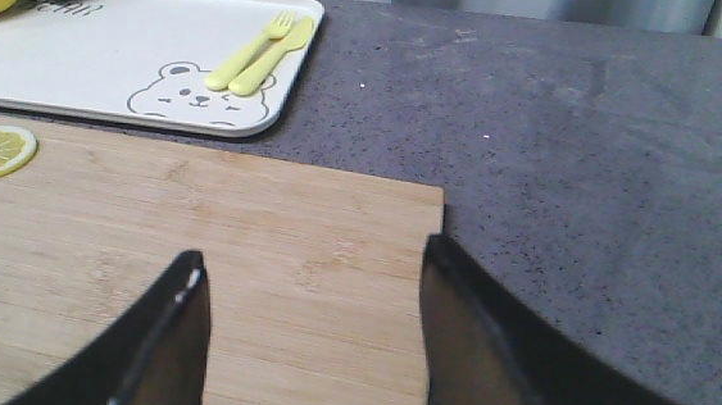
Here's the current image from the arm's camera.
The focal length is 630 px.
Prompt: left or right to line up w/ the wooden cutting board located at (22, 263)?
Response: left

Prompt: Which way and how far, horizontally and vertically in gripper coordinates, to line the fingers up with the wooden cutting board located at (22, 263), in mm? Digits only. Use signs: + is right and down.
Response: [-159, 124]

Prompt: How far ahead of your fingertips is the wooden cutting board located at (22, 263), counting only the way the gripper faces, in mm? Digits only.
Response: 196

